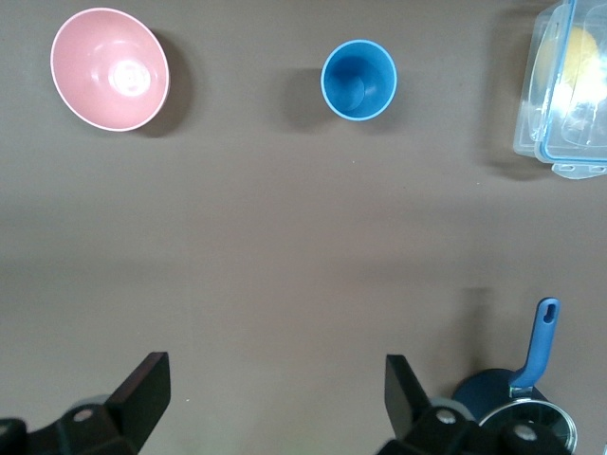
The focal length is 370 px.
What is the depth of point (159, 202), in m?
0.528
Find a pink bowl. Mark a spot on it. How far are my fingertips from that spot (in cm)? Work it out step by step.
Where the fingertips would meet: at (281, 362), depth ≈ 16.4 cm
Pink bowl: at (108, 61), depth ≈ 46.2 cm
Ahead = object depth - fingertip depth = 46.2 - 16.4 = 29.8 cm
Right of the fingertips ≈ -24.0 cm
Down from the fingertips ≈ -27.3 cm
Distance = √(ahead² + right² + down²) = √(29.8² + (-24.0)² + (-27.3)²) = 47.0 cm
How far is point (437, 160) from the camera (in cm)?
53.2
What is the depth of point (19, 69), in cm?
47.5
